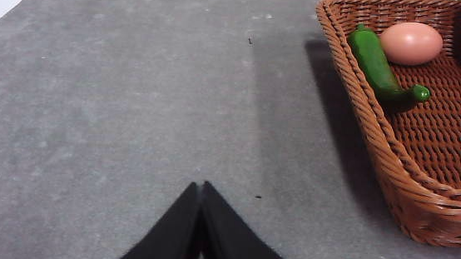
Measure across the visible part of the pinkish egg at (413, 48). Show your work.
Real size: about 4.3 cm
Edges: (407, 22), (417, 64)
Size in the image = sqrt((417 - 407)^2 + (64 - 22)^2) = 43 px
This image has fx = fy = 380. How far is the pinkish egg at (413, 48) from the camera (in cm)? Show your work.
Distance = focal length * real size / size in the image = 380 * 4.3 / 43 = 38.0 cm
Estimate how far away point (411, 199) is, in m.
0.192
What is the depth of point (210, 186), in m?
0.275
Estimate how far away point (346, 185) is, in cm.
27.6
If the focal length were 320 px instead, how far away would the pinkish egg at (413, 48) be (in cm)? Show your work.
Distance = focal length * real size / size in the image = 320 * 4.3 / 43 = 32.0 cm
